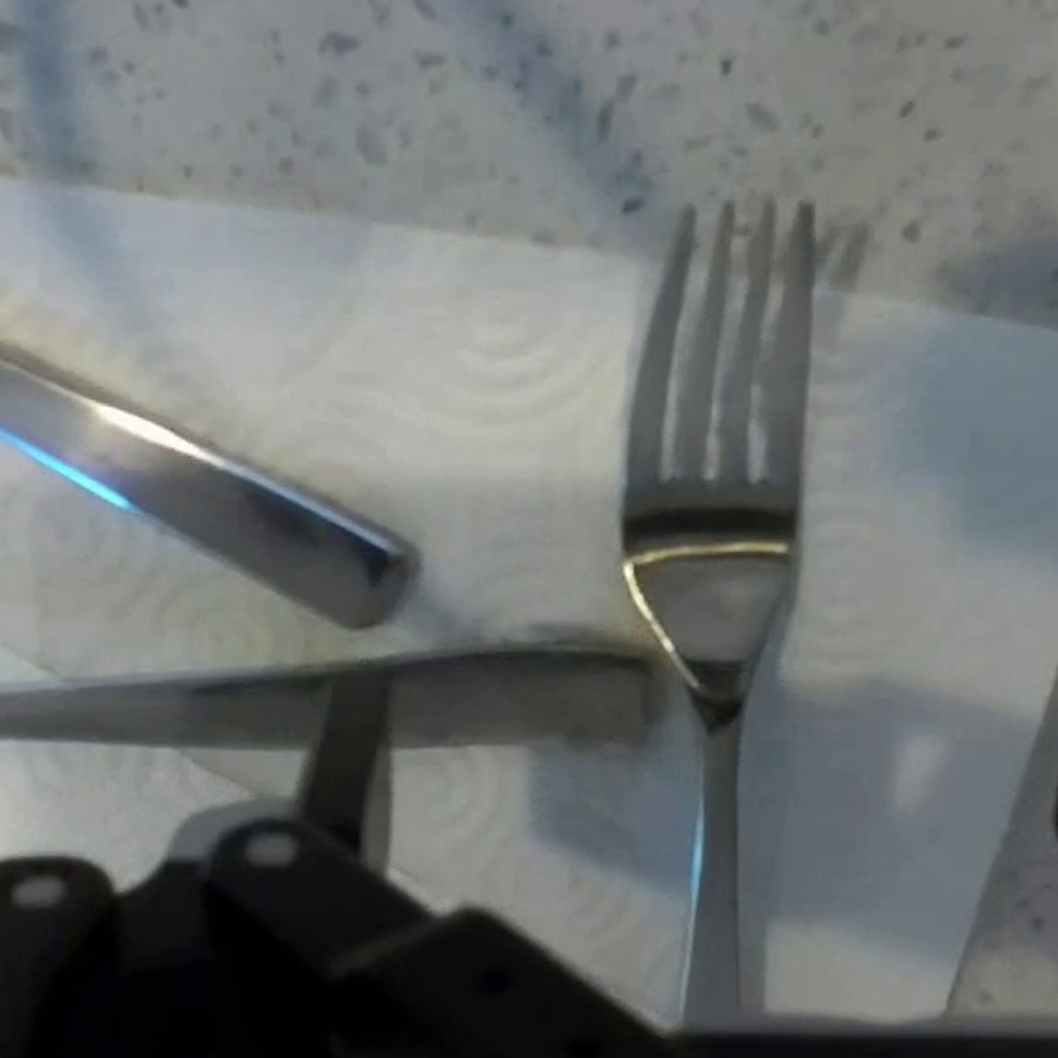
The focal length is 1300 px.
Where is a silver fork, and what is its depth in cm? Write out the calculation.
Location: (712, 474)
Opposite edges: (637, 606), (782, 616)
Size in the image = sqrt((782 - 637)^2 + (616 - 606)^2) = 145 px
Actual size ≈ 2.2 cm
Distance = focal length * actual size / size in the image = 1300 * 2.2 / 145 = 19.7 cm
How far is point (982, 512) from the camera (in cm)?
19.0
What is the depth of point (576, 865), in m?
0.208
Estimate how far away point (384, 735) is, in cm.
14.6
